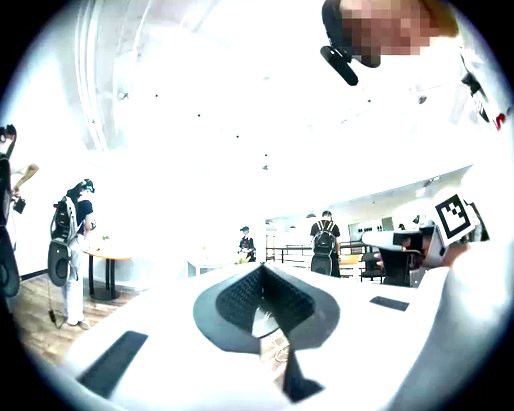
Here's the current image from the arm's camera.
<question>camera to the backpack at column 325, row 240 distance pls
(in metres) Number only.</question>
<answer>1.76</answer>
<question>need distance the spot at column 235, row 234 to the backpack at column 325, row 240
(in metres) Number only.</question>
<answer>2.57</answer>
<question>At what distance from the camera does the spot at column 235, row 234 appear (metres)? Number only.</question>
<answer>3.57</answer>
